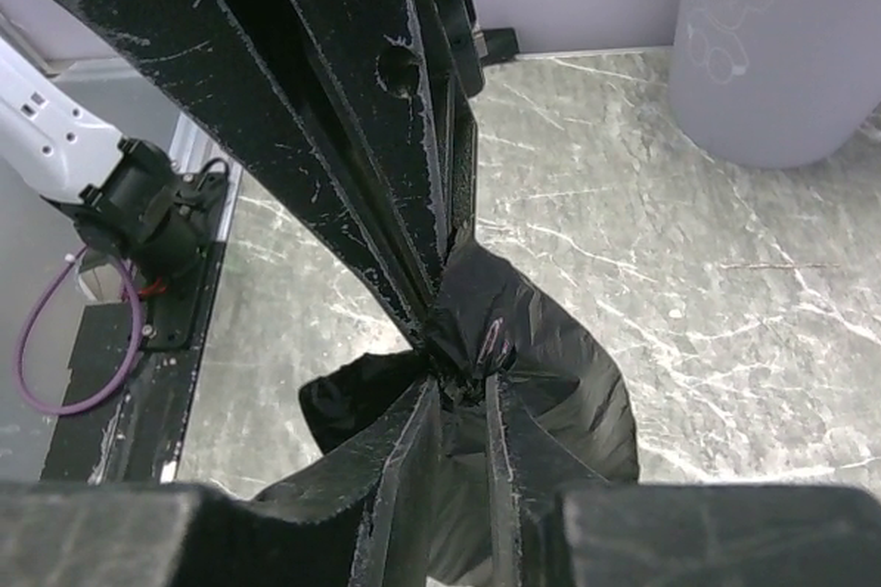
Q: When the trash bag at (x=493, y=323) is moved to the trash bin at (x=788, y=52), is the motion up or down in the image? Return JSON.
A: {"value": "up"}
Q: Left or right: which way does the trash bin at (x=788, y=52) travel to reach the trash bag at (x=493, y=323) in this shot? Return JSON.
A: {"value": "left"}
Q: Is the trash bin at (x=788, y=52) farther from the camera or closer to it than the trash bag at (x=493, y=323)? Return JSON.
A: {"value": "farther"}
